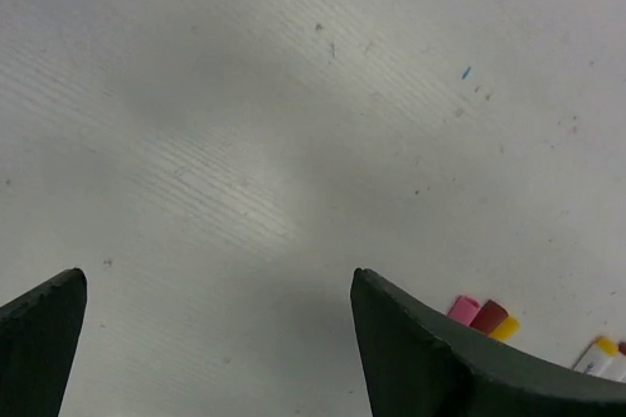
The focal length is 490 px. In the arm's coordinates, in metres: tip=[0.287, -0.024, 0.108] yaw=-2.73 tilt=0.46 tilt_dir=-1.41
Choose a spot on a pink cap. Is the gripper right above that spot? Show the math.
Pink cap: pixel (464, 310)
Where the gripper would land: (208, 171)
Gap right in the picture ~ 0.148 m
Gap up in the picture ~ -0.091 m
Picture right, in the arm's axes = (cos(yaw), sin(yaw)) = (cos(-2.73), sin(-2.73)) = (-0.916, -0.400)
Picture up, in the arm's axes = (-sin(yaw), cos(yaw)) = (0.400, -0.916)
Move = gap right * picture right + gap up * picture up = 0.148 * (-0.916, -0.400) + (-0.091) * (0.400, -0.916) = (-0.172, 0.024) m
New position = tip + move = (0.287, -0.024) + (-0.172, 0.024) = (0.115, 0.000) m
Length of the move = sqrt((-0.172)**2 + 0.024**2) = 0.174 m
Lined up (within 0.02 m)? 0.174 >= 0.02, so no
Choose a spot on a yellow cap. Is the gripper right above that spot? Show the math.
Yellow cap: pixel (509, 325)
Where the gripper would land: (208, 171)
Gap right in the picture ~ 0.178 m
Gap up in the picture ~ -0.102 m
Picture right, in the arm's axes = (cos(yaw), sin(yaw)) = (cos(-2.73), sin(-2.73)) = (-0.916, -0.400)
Picture up, in the arm's axes = (-sin(yaw), cos(yaw)) = (0.400, -0.916)
Move = gap right * picture right + gap up * picture up = 0.178 * (-0.916, -0.400) + (-0.102) * (0.400, -0.916) = (-0.204, 0.022) m
New position = tip + move = (0.287, -0.024) + (-0.204, 0.022) = (0.083, -0.002) m
Length of the move = sqrt((-0.204)**2 + 0.022**2) = 0.205 m
Lined up (within 0.02 m)? 0.205 >= 0.02, so no
